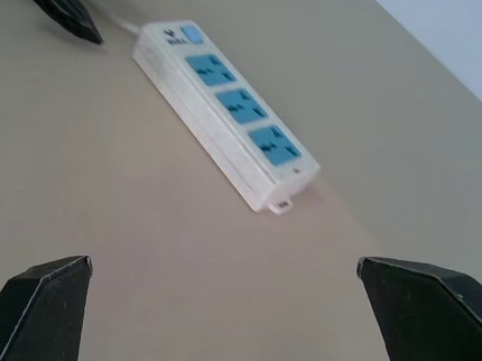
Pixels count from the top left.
- Do you know how wide the power strip is?
Options: 8.9 cm | 6.0 cm
- 6.0 cm
- What is the longest dimension of the power strip?
Options: 8.3 cm | 17.6 cm
- 17.6 cm
